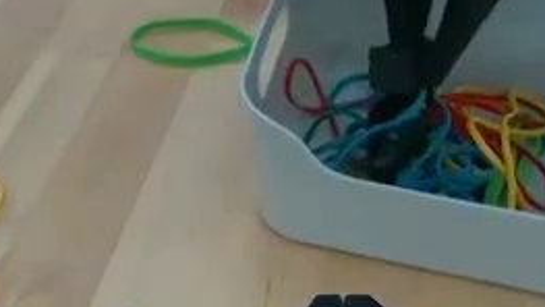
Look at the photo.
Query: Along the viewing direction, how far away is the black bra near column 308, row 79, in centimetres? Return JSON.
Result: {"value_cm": null}
Query: nearer the camera? pixel column 185, row 193 or the bin near column 502, row 233
Return JSON.
Result: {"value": "bin near column 502, row 233"}
